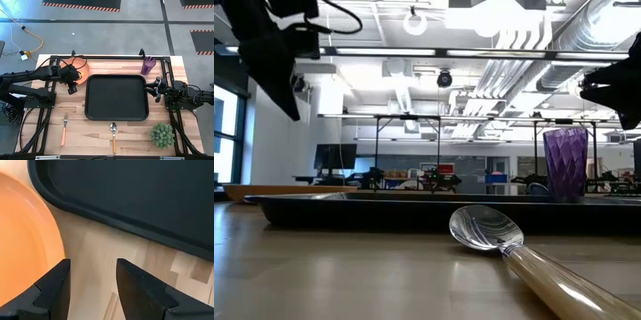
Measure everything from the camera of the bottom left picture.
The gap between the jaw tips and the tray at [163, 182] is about 18.9 centimetres.
